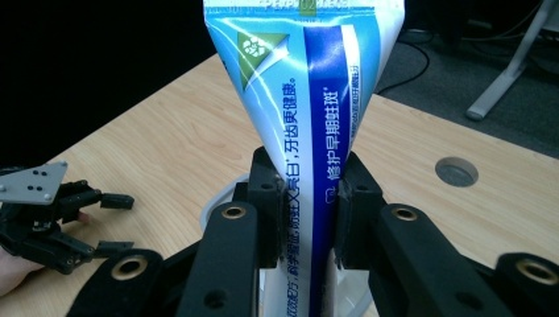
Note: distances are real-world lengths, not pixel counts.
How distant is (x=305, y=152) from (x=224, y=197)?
0.631ft

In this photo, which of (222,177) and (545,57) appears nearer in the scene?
(222,177)

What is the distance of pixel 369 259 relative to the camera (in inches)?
3.12

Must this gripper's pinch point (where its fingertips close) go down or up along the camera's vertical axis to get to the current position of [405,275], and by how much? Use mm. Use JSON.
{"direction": "down", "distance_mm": 17}

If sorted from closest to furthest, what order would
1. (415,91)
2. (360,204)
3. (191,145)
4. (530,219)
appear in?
(360,204)
(530,219)
(191,145)
(415,91)

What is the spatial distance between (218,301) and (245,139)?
0.42 meters

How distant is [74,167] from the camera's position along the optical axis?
48.8 centimetres

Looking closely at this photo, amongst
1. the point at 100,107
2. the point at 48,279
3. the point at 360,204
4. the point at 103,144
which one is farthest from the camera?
the point at 100,107

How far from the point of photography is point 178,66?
3.255 ft

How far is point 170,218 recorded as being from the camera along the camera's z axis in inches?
15.33

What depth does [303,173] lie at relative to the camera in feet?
0.27

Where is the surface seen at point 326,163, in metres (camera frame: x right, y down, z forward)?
(0.014, 0.001, 0.083)

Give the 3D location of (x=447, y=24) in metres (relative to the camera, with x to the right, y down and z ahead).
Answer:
(0.799, -0.634, 1.348)

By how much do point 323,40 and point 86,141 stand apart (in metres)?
0.58

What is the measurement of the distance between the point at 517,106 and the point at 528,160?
1175 mm

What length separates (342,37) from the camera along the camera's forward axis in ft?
0.25

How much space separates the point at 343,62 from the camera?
76mm

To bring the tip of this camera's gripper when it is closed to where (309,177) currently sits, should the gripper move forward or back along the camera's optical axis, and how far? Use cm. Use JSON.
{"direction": "back", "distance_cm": 2.9}

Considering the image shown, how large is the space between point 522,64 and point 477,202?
140.6 centimetres

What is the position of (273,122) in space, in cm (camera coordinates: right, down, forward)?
(-0.2, -1.0, 8.1)

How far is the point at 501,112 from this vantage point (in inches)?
48.77

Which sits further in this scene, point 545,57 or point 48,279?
point 545,57

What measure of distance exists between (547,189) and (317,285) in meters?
0.39

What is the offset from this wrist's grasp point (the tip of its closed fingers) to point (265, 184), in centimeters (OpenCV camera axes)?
(-1.3, 0.1, -3.2)

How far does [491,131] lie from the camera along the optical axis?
3.875 ft

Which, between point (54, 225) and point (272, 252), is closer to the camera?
point (272, 252)

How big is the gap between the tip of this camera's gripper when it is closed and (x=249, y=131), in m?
0.37
